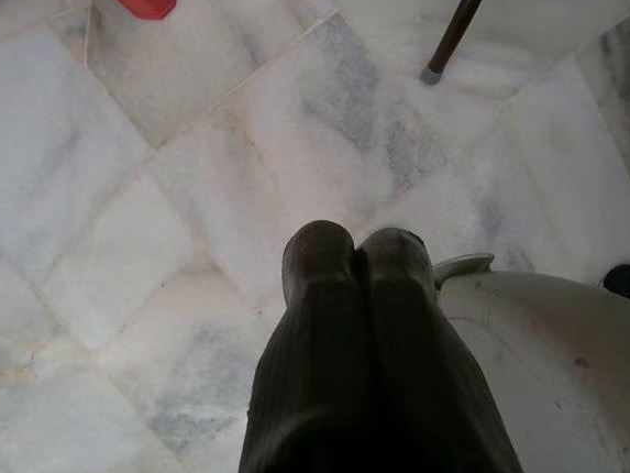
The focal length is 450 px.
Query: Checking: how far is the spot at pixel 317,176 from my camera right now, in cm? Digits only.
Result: 65.1
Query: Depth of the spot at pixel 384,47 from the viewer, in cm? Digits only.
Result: 63.4
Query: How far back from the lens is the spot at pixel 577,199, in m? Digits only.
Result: 0.624
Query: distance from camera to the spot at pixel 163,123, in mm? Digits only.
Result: 666
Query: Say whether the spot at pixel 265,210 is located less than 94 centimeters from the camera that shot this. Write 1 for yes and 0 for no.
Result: 1
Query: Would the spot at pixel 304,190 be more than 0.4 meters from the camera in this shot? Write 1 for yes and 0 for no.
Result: 1
